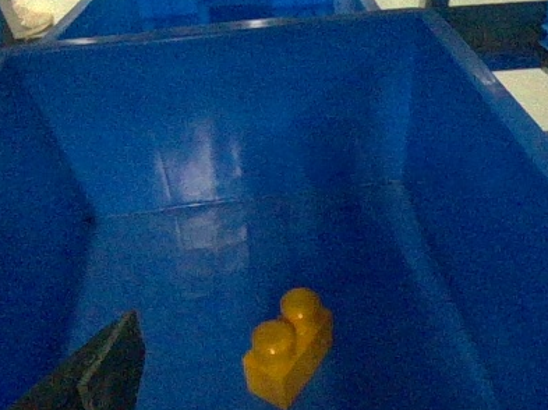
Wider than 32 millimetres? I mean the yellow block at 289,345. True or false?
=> True.
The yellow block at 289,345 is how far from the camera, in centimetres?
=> 34.7 centimetres.
